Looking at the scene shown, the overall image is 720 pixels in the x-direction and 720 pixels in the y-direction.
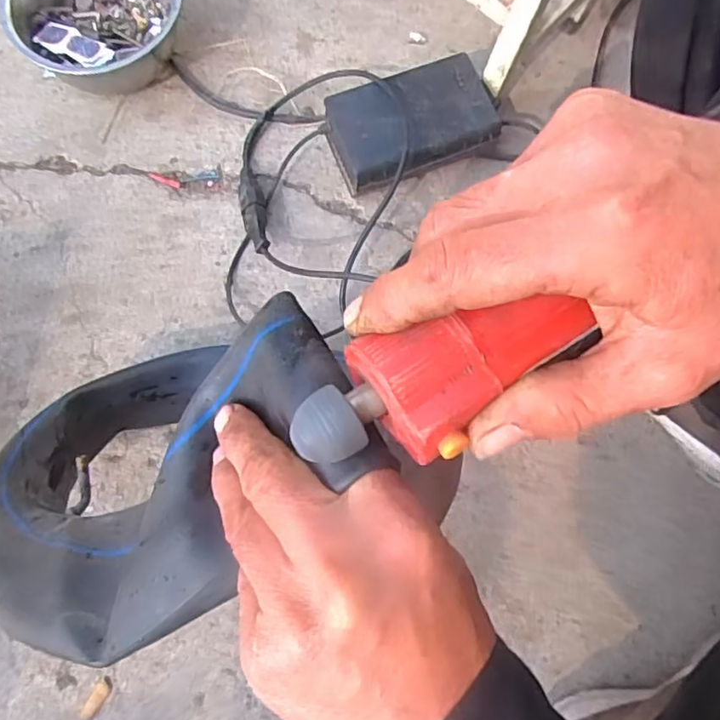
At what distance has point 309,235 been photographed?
0.635 meters

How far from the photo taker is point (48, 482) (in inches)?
17.48

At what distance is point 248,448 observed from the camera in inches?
8.46

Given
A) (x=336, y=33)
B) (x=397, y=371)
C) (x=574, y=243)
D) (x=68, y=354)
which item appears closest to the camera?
(x=574, y=243)

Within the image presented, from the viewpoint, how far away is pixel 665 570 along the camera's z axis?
593 millimetres

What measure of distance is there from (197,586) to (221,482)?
5.0 cm

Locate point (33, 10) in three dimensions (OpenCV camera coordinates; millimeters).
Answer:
(-356, -381, 625)

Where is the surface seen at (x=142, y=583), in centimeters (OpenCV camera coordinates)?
(-9.2, 9.4, 25.5)

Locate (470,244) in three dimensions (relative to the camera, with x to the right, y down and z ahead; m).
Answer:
(0.030, -0.032, 0.165)

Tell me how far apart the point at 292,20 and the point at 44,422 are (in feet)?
1.745

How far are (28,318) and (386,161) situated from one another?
1.287 feet

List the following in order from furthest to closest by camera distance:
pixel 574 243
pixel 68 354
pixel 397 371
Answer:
pixel 68 354
pixel 397 371
pixel 574 243

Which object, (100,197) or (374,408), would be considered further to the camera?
(100,197)

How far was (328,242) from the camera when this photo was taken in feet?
2.079

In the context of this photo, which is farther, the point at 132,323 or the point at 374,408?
the point at 132,323

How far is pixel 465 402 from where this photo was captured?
185 millimetres

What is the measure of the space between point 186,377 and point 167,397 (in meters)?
0.025

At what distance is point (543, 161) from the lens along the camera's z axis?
0.563 ft

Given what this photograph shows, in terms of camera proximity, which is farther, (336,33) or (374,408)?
(336,33)

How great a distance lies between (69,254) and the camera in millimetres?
601

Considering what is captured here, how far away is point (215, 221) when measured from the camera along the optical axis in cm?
62.5

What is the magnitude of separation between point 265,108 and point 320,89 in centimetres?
6.6

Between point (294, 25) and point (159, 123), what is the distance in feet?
0.660
